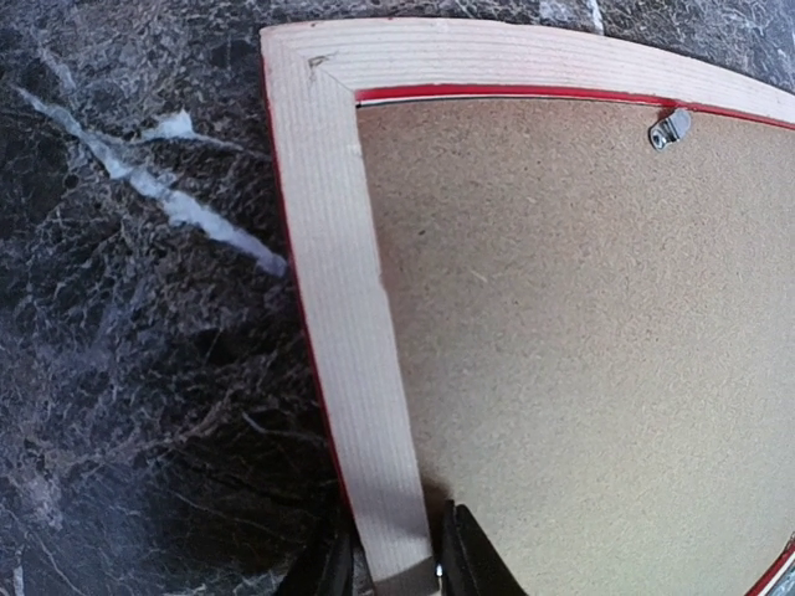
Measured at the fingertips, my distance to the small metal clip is 0.14 meters.
